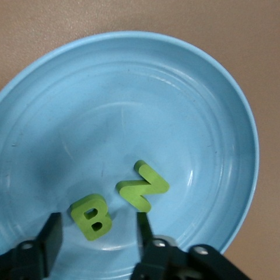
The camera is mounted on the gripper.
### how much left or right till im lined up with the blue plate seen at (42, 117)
3.3 cm to the left

